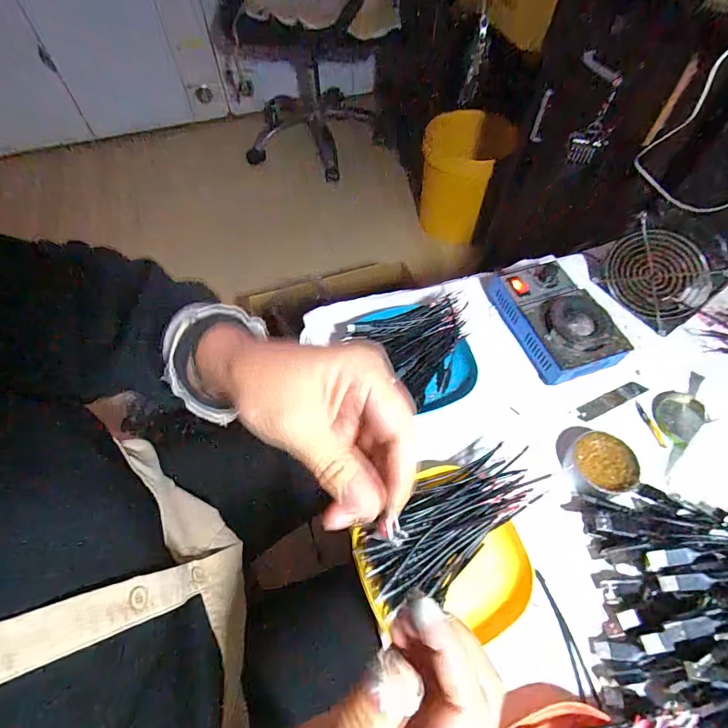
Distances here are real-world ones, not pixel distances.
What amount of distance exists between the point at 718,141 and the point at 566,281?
285 mm

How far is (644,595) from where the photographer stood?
34.2 centimetres

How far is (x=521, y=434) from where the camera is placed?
441 mm

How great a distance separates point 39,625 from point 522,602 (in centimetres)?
32.4

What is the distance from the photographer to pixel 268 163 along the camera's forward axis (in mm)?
1480

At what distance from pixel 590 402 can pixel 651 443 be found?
73mm

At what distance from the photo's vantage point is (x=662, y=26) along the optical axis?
536mm

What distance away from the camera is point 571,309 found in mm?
461

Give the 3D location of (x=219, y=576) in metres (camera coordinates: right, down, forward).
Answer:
(-0.118, 0.174, 0.331)

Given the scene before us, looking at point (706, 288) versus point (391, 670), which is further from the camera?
point (706, 288)

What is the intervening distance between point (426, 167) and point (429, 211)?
0.146 m

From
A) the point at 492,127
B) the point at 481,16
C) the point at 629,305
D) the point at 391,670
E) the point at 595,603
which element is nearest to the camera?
the point at 391,670

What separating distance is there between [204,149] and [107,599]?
185.2cm

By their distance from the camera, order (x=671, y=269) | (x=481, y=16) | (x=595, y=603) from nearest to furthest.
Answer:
(x=595, y=603) < (x=671, y=269) < (x=481, y=16)

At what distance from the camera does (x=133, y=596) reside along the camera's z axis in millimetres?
231

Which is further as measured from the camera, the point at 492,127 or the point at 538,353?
the point at 492,127

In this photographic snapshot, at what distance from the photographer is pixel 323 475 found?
19.4 centimetres

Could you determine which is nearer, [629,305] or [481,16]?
[629,305]

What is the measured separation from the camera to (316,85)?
143.2 cm

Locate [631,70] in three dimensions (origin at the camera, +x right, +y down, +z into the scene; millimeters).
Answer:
(392, -431, 594)

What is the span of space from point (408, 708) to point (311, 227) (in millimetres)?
1615

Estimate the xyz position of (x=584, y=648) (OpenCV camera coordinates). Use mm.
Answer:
(184, 238, 339)

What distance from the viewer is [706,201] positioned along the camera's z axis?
0.561 metres
